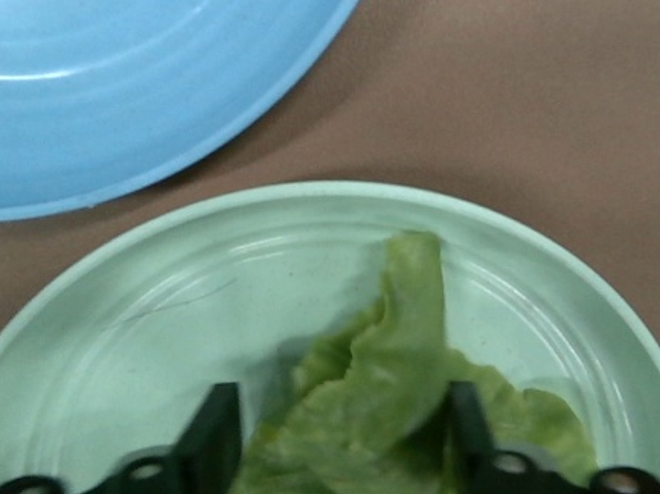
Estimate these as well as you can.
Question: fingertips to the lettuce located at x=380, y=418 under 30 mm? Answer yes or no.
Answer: Yes

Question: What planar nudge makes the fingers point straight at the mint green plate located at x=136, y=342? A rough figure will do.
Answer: 57 mm to the left / 18 mm up

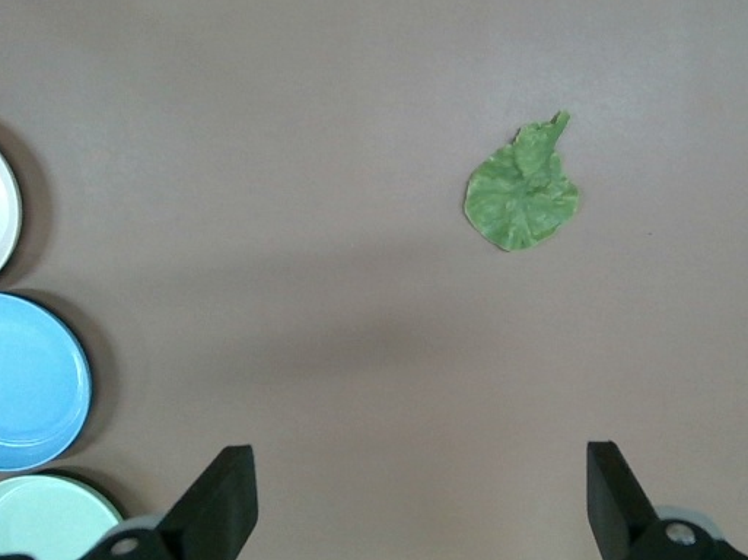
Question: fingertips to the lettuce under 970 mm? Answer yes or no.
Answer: Yes

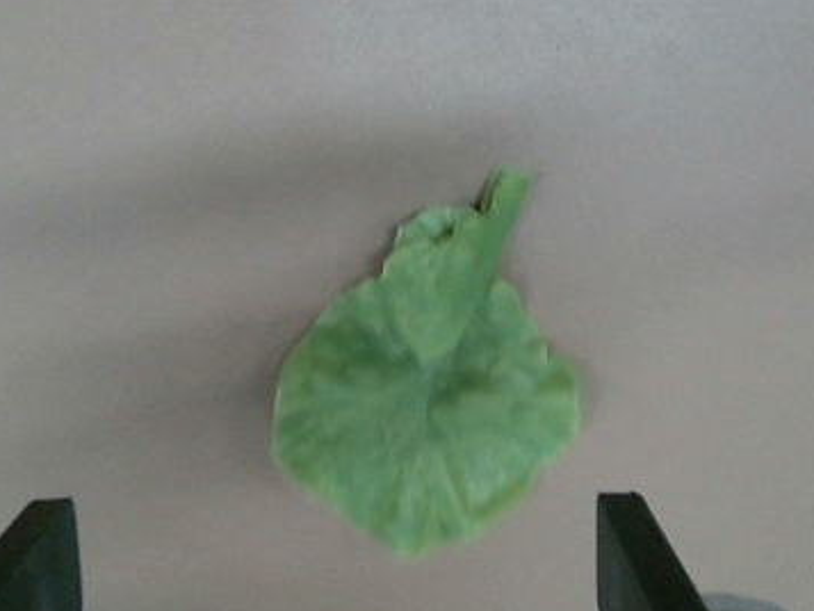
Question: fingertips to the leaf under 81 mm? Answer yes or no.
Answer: No

